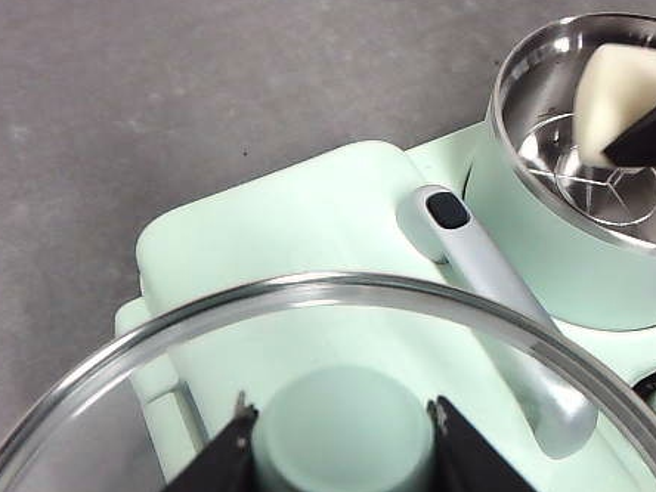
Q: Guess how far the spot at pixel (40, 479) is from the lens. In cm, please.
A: Approx. 35.7 cm
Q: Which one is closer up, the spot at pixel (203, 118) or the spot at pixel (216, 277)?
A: The spot at pixel (216, 277)
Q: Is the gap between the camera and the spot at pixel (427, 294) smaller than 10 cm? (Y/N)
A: N
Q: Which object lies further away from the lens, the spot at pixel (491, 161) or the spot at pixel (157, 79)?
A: The spot at pixel (157, 79)
